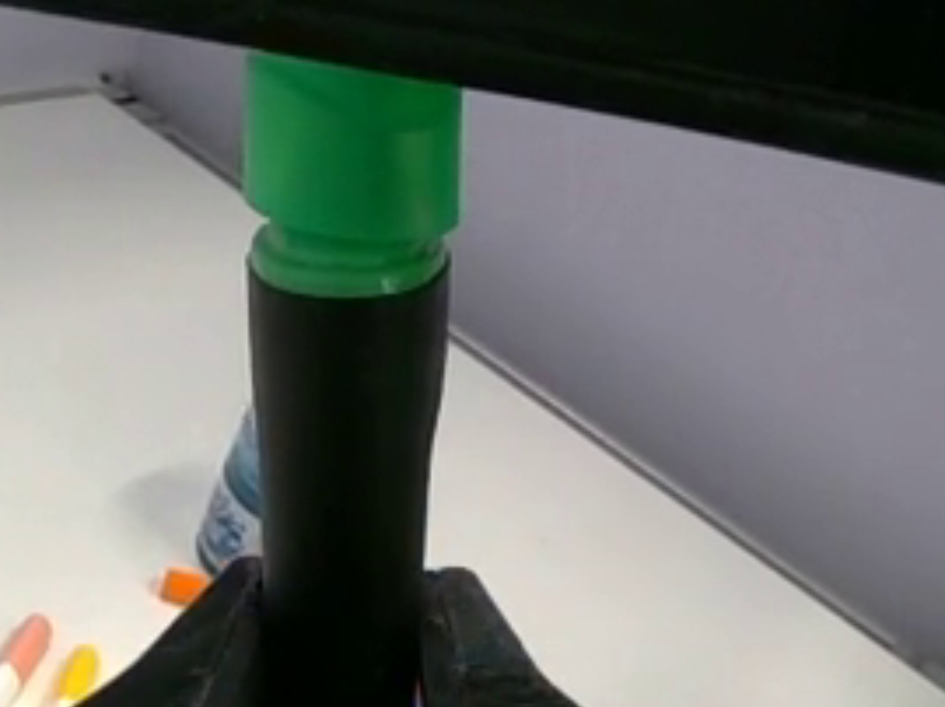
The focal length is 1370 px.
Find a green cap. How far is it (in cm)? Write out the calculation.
Location: (351, 148)
Edges: (245, 173), (455, 181)
Size in the image = √((455 - 245)² + (181 - 173)²) = 210 px
Physical size ≈ 1.6 cm
Depth = focal length · physical size / size in the image = 1370 · 1.6 / 210 = 10.4 cm
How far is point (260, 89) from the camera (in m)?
0.102
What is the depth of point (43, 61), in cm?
92.1
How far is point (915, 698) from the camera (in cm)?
70.8
